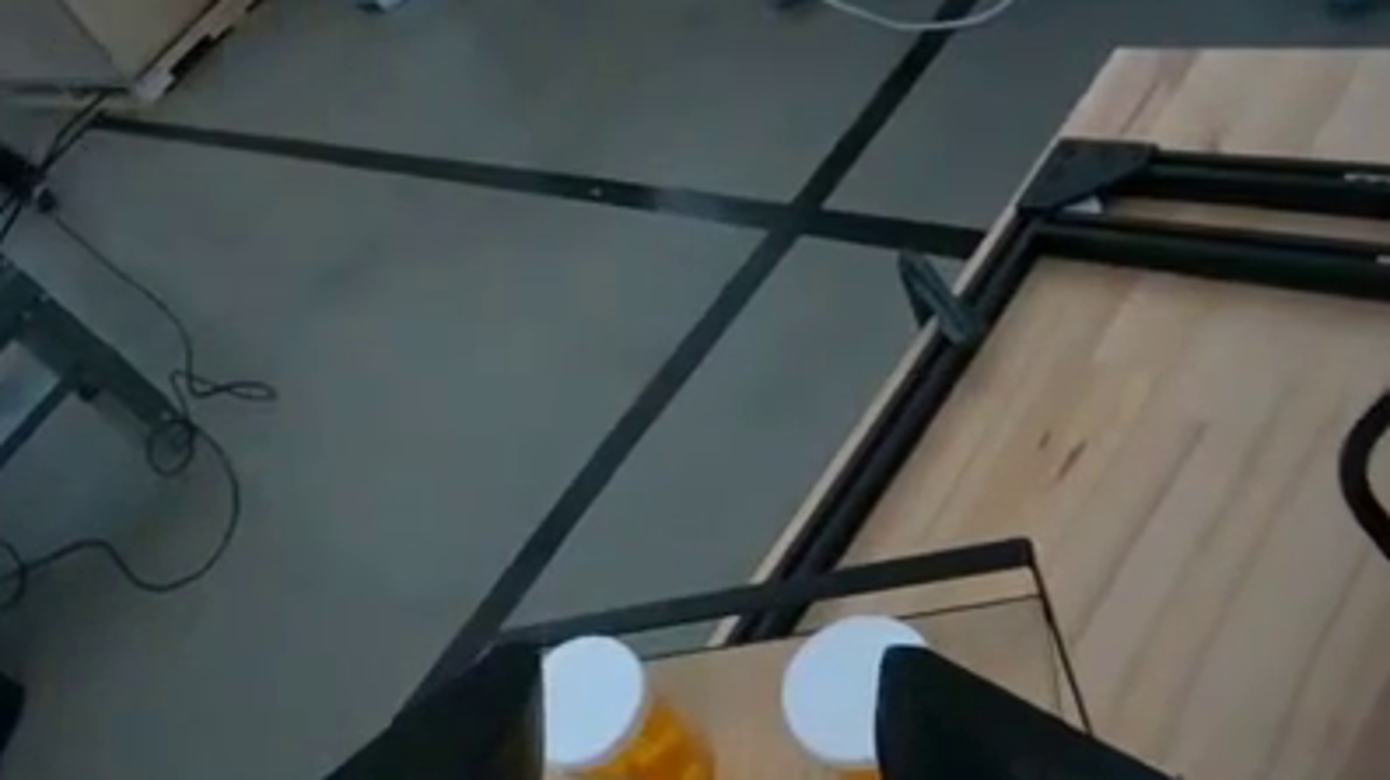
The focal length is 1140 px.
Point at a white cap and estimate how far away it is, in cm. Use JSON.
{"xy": [831, 690], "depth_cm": 31.7}
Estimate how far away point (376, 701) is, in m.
1.92
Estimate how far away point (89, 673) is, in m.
2.33
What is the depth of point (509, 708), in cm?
8.9
